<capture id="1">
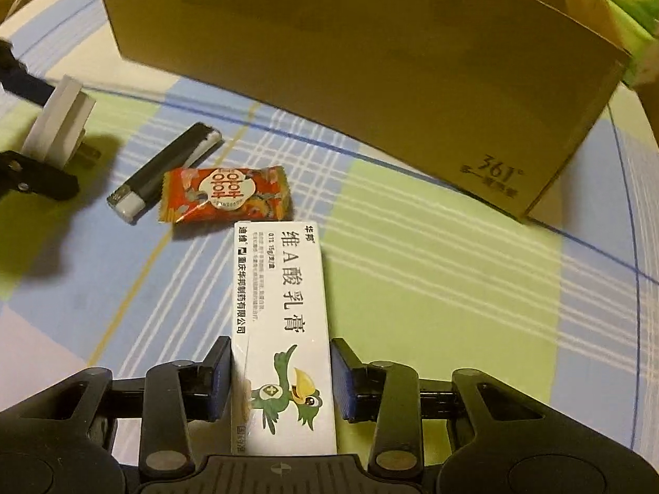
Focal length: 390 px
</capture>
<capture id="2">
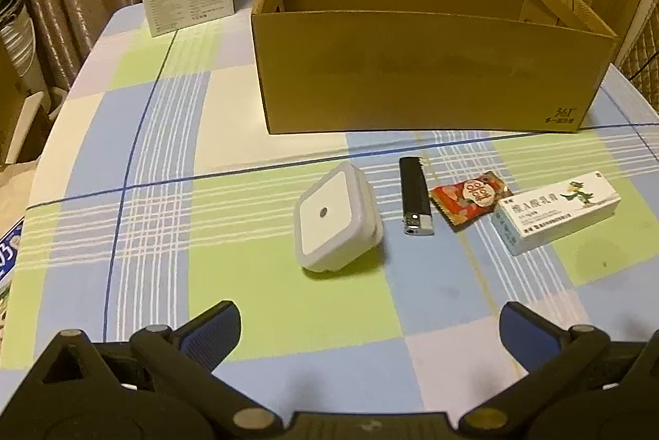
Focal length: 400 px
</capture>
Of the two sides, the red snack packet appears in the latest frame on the right.
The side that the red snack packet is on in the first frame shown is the left.
